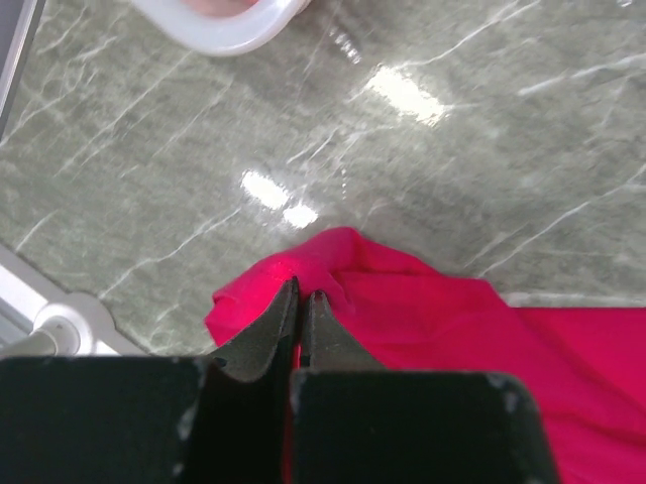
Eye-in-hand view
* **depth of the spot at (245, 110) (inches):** 10.6
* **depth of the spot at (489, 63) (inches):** 9.2
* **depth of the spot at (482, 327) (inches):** 9.7
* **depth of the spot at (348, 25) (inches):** 9.6
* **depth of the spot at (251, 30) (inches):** 6.2
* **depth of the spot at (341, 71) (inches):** 9.9
